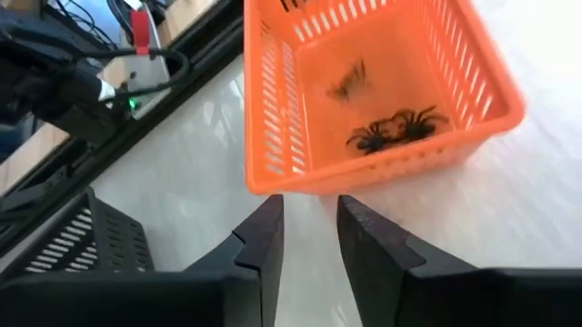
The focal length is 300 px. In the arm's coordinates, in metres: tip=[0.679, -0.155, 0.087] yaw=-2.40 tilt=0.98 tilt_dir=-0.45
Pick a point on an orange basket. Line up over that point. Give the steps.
Orange basket: pixel (382, 91)
Where the gripper would land: (367, 251)
Gap right in the picture ≈ 0.025 m
Gap up in the picture ≈ 0.094 m
Picture right, in the arm's axes = (cos(yaw), sin(yaw)) = (cos(-2.40), sin(-2.40)) = (-0.737, -0.675)
Picture up, in the arm's axes = (-sin(yaw), cos(yaw)) = (0.675, -0.737)
Move = gap right · picture right + gap up · picture up = 0.025 · (-0.737, -0.675) + 0.094 · (0.675, -0.737) = (0.045, -0.086) m
Target = tip + move = (0.679, -0.155) + (0.045, -0.086) = (0.724, -0.241) m
Length of the move = √(0.045² + (-0.086)²) = 0.097 m
Lined up before moving (within 0.02 m)? 0.097 ≥ 0.02, so no
